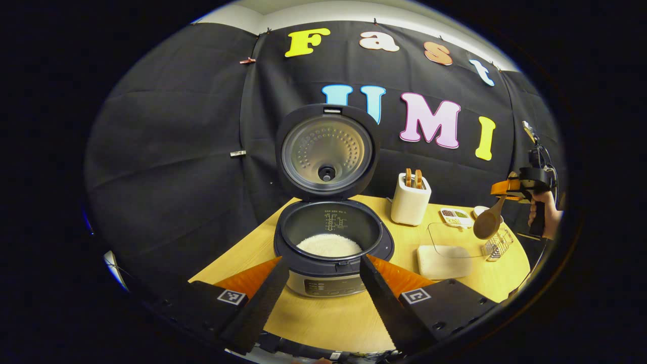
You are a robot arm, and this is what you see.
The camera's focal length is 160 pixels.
Which sits further from the lens, the spot at pixel (193, 206) or the spot at pixel (312, 186)?
The spot at pixel (193, 206)
Which sits further from the lens, the spot at pixel (427, 260) or the spot at pixel (339, 271)?
The spot at pixel (427, 260)
Which sits further from the lens, the spot at pixel (341, 71) or the spot at pixel (254, 213)?
The spot at pixel (254, 213)
Camera distance of the spot at pixel (276, 290)? Report lengths in cm.
9.7 cm
